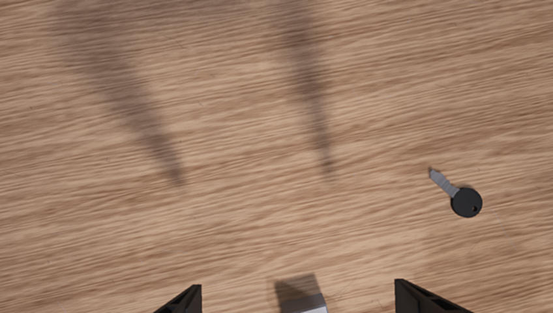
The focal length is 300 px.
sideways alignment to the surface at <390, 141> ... 7 cm right.
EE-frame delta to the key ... 12 cm right, 4 cm up and 7 cm forward.
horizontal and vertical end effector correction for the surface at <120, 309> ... 12 cm left and 4 cm down.
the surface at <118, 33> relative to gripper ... 12 cm left, 16 cm up and 7 cm forward.
